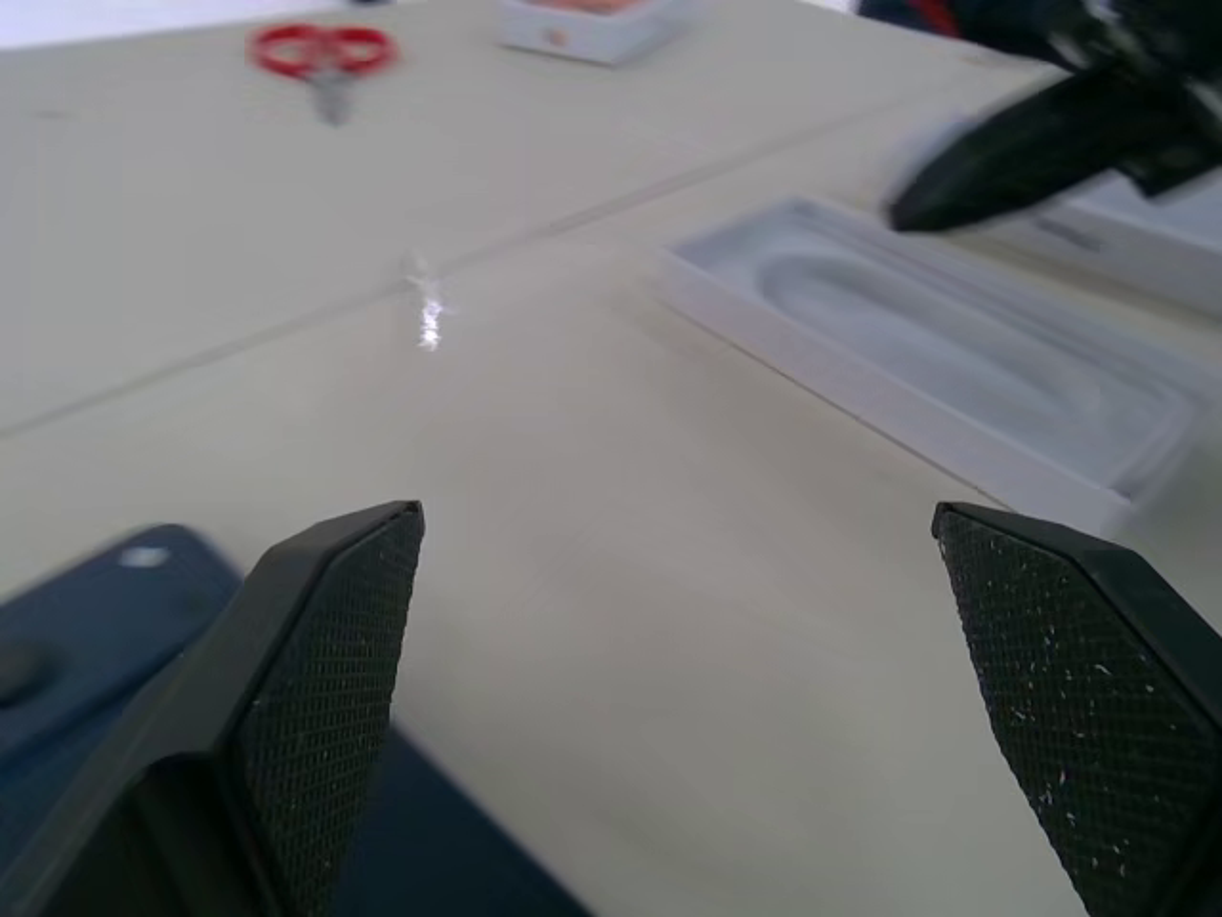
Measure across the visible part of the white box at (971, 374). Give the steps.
Physical size ~ 18.6 cm
Edge pixels: (686, 243), (1175, 469)
Size in pixels = sqrt((1175 - 686)**2 + (469 - 243)**2) = 539 px
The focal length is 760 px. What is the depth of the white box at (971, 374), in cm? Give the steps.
Distance from the camera = focal length * physical size / size in pixels = 760 * 18.6 / 539 = 26.2 cm
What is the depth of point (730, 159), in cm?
40.8
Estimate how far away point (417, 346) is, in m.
0.26
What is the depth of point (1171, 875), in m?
0.06
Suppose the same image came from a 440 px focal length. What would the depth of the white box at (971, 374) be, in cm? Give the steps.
Distance from the camera = focal length * physical size / size in pixels = 440 * 18.6 / 539 = 15.2 cm
